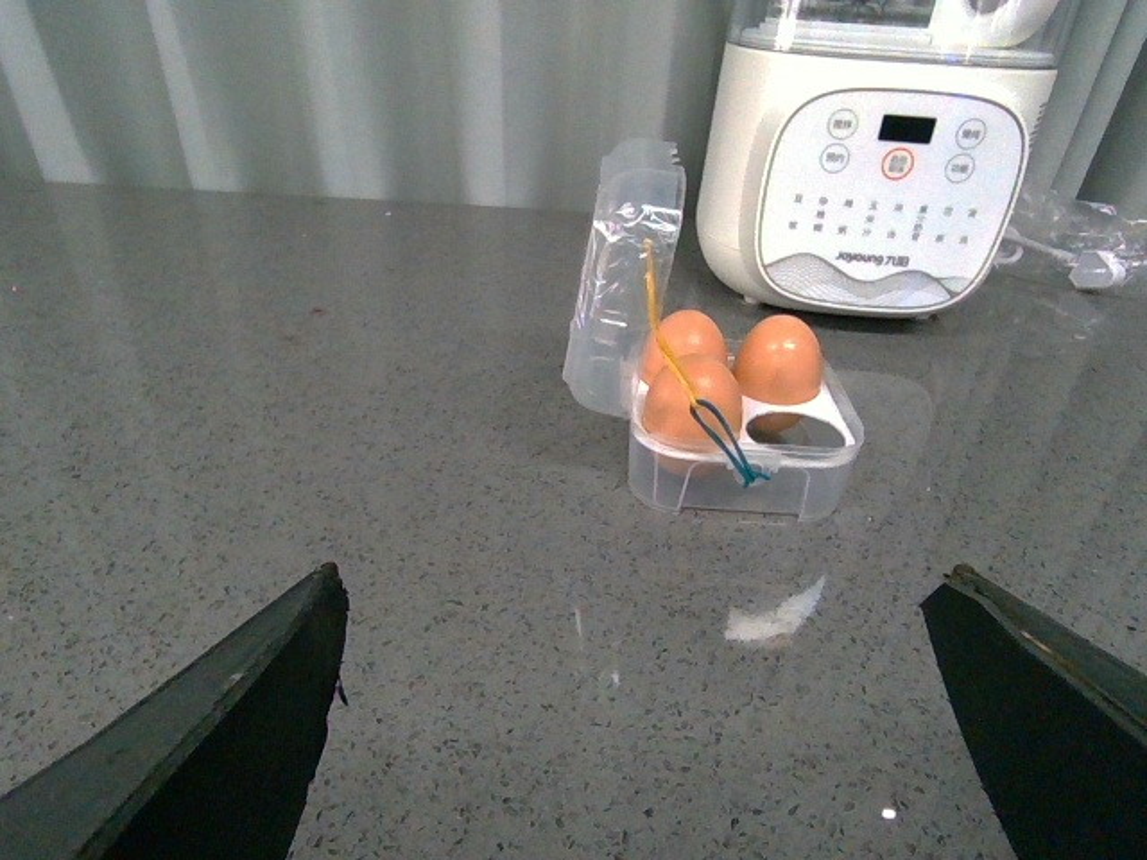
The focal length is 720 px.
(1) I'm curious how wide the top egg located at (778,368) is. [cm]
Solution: 3.9 centimetres
